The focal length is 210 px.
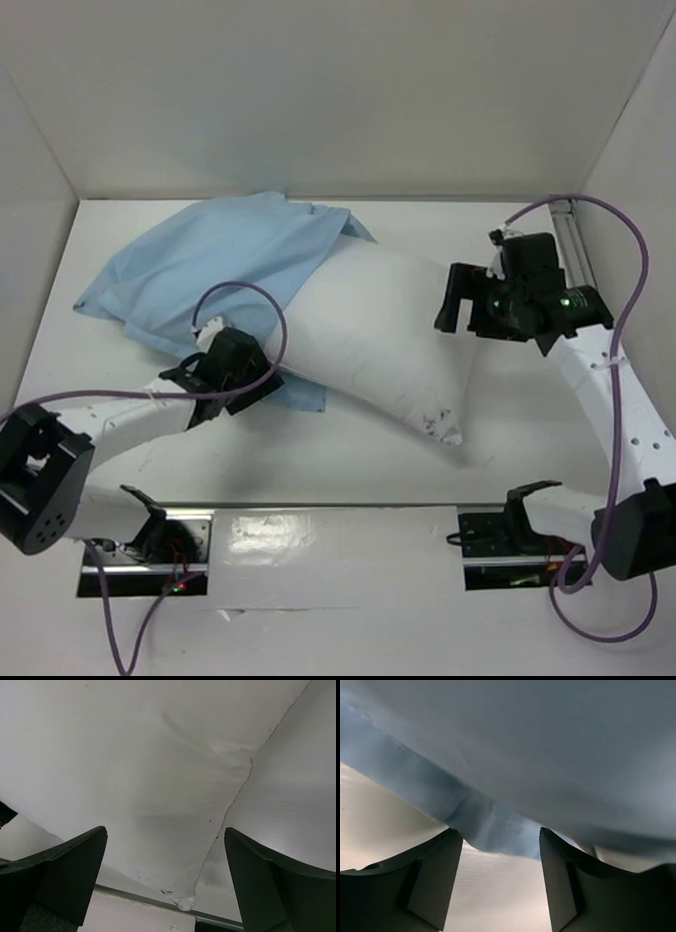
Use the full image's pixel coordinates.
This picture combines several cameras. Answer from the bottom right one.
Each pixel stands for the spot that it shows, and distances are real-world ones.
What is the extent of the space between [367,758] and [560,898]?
126mm

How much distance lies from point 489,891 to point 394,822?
4.12 inches

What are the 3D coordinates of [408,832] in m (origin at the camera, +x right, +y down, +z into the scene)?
(-0.069, 0.017, 0.141)

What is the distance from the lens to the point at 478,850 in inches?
6.78

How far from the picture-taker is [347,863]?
131 millimetres

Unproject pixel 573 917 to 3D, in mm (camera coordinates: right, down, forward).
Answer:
(24, 40, 75)

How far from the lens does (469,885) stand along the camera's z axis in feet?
0.587

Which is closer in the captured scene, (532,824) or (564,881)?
(564,881)

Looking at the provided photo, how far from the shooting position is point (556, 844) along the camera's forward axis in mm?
106

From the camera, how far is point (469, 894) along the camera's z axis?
7.16 inches

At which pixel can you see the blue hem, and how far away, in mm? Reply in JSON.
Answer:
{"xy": [497, 830], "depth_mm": 170}

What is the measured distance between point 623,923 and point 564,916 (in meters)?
0.041

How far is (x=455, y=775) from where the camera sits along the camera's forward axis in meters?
0.138

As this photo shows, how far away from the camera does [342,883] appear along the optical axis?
4.5 centimetres

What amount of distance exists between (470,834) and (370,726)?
9.3 centimetres

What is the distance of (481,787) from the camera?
14.2 cm

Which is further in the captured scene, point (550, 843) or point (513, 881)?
point (513, 881)
